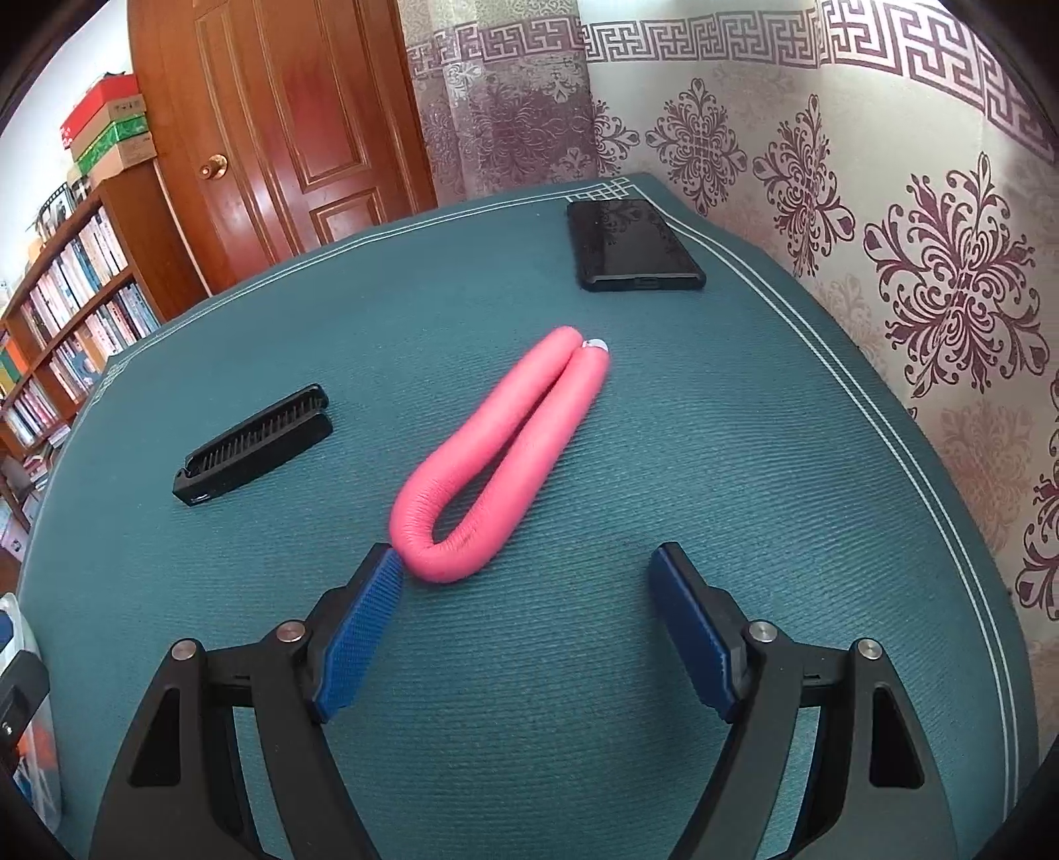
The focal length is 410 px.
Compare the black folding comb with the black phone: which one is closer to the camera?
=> black folding comb
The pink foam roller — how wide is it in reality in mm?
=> 35
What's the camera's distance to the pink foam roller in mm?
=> 145
